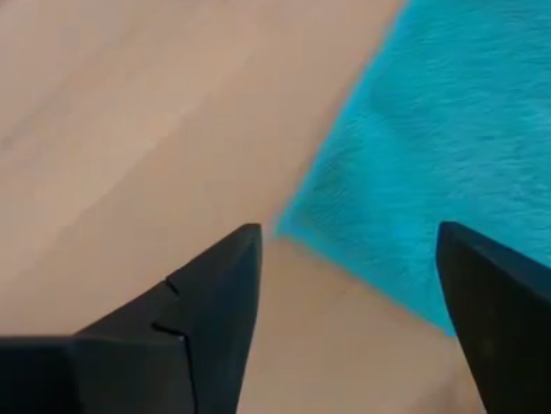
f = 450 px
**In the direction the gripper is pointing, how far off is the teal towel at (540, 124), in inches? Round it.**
3 in

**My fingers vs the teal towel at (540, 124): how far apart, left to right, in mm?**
right: 81 mm

